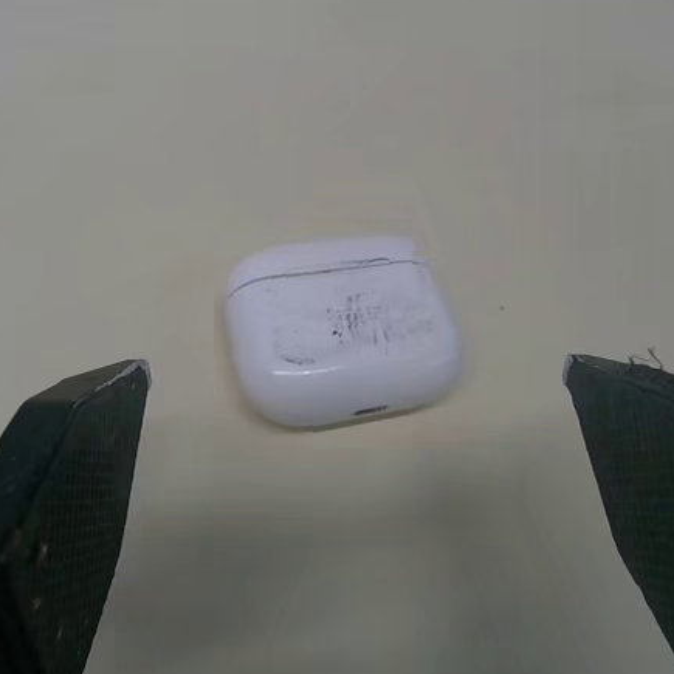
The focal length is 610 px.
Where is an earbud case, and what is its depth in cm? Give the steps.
Pixel: (341, 335)
Edges: (229, 351), (447, 308)
Size in pixels = √((447 − 229)² + (351 − 308)²) = 222 px
Real size ≈ 4.7 cm
Distance = focal length × real size / size in pixels = 610 × 4.7 / 222 = 12.9 cm
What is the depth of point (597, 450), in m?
0.09
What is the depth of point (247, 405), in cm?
13.3
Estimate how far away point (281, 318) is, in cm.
12.4
